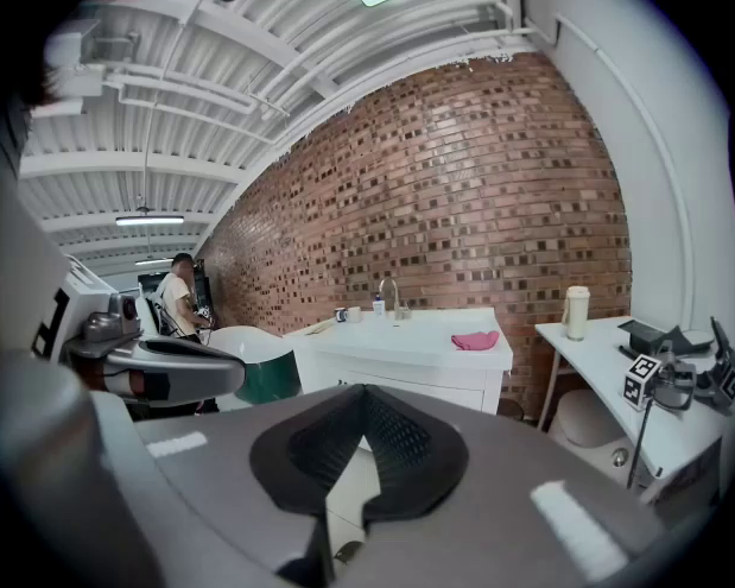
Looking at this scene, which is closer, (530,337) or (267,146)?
(530,337)

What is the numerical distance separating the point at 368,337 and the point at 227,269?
2.713m

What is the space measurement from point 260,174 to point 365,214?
5.104ft

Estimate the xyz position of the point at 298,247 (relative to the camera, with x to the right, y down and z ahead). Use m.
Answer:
(-0.593, -0.400, 1.463)

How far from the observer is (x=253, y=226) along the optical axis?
1.808 metres

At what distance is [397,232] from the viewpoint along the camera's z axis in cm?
103.4

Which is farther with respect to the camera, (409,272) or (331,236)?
(331,236)

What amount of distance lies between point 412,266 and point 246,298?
2.170 m

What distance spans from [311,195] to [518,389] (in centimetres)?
196.9

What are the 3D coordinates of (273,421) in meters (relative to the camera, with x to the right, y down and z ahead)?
(-0.039, 0.052, 0.060)

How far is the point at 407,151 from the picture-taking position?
909mm

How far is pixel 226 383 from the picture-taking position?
112mm

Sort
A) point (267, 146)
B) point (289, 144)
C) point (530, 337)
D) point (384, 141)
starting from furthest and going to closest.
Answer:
point (267, 146) > point (289, 144) > point (384, 141) > point (530, 337)

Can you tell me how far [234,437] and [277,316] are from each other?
1.964 metres

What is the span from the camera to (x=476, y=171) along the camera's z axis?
757 mm

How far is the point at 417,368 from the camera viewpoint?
22.91 inches

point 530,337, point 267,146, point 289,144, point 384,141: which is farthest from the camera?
point 267,146

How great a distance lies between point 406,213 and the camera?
3.241ft

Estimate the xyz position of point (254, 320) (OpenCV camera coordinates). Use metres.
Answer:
(-1.444, 0.334, 2.064)

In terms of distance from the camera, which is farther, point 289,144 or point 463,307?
point 289,144

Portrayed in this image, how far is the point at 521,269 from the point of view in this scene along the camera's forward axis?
73.7 cm

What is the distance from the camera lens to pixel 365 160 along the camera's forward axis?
1.049 metres

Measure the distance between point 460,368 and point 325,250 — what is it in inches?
45.79
